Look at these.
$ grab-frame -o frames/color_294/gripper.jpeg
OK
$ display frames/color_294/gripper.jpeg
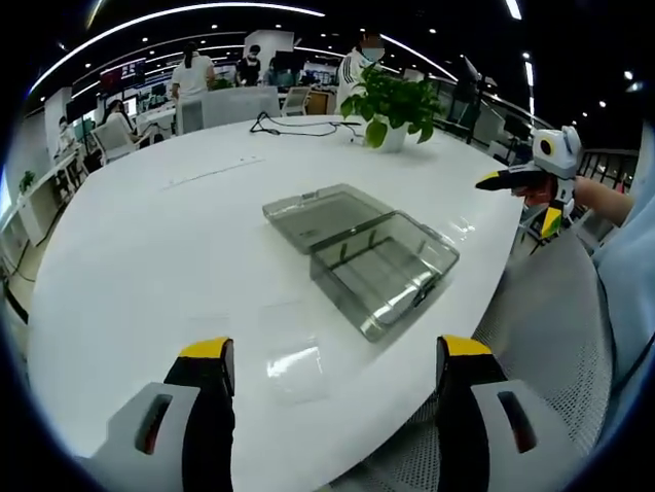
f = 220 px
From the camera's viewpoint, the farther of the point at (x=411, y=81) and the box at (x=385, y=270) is the point at (x=411, y=81).
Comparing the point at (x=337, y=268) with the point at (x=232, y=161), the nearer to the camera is the point at (x=337, y=268).
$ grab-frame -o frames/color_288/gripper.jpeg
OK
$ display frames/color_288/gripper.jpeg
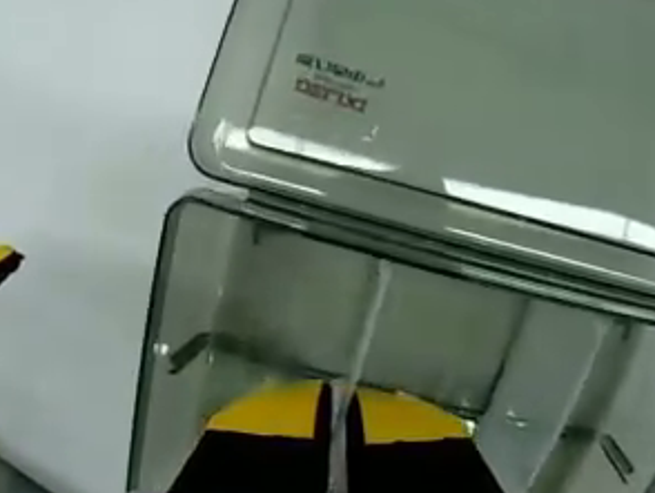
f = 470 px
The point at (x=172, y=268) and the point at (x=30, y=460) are 19 cm apart.
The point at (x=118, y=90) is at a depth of 16 cm.
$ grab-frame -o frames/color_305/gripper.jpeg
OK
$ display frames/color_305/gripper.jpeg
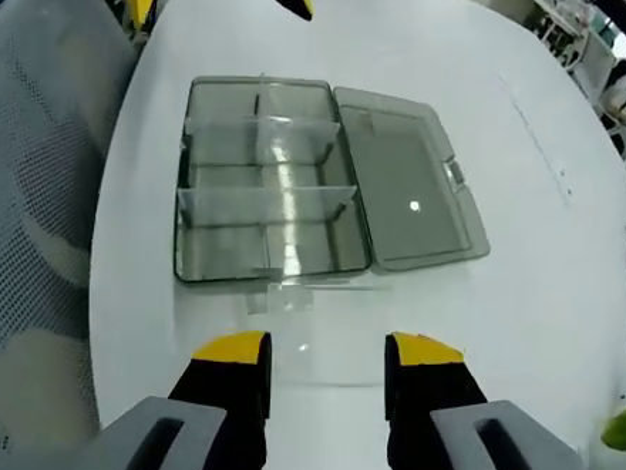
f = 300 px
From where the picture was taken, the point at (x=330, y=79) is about 30 cm away.
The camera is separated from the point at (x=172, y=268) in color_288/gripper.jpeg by 12 cm.
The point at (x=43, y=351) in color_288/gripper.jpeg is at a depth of 18 cm.
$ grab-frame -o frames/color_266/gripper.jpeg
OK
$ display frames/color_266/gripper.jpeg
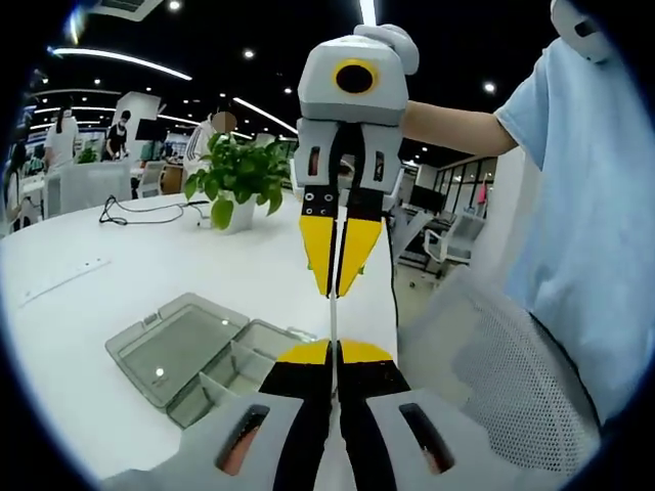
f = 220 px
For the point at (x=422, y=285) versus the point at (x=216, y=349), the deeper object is the point at (x=422, y=285).
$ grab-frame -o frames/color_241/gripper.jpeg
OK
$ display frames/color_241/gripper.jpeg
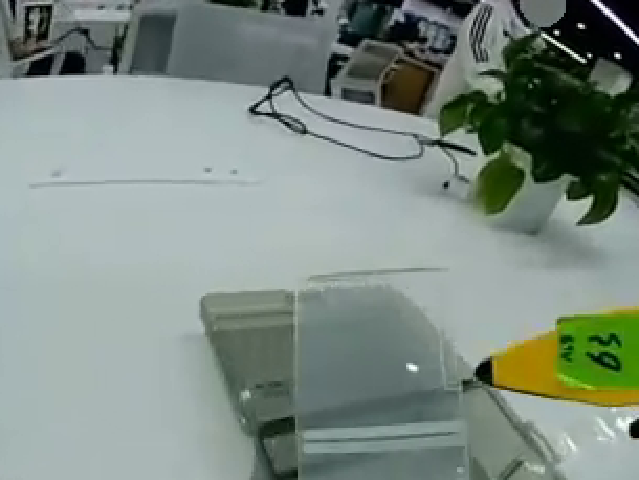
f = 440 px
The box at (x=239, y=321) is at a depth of 29 cm.
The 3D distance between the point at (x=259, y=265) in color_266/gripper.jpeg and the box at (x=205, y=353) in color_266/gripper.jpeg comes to 30 cm.
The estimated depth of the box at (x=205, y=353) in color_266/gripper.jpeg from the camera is 18 cm.
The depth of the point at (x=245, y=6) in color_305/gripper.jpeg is 33 cm.
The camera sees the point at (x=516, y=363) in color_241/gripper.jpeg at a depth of 11 cm.
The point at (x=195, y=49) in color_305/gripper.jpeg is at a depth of 28 cm.
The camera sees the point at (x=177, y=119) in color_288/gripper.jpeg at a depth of 16 cm.
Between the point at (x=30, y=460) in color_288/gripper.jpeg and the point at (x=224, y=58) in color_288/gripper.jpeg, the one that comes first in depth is the point at (x=224, y=58) in color_288/gripper.jpeg.
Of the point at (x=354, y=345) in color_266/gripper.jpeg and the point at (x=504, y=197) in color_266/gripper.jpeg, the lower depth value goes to the point at (x=354, y=345) in color_266/gripper.jpeg.
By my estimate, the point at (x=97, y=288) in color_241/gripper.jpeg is 32 cm from the camera.
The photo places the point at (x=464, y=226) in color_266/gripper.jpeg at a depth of 189 cm.
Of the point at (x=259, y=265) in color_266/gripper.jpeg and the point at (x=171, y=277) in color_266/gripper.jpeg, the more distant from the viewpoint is the point at (x=259, y=265) in color_266/gripper.jpeg.
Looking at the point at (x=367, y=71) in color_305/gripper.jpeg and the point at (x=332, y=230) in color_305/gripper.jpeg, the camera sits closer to the point at (x=332, y=230) in color_305/gripper.jpeg.
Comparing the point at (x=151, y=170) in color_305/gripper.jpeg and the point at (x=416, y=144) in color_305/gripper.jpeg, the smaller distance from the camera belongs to the point at (x=151, y=170) in color_305/gripper.jpeg.
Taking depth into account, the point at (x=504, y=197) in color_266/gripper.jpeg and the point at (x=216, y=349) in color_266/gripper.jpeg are 270 cm apart.
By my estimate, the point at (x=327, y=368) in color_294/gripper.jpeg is 18 cm from the camera.
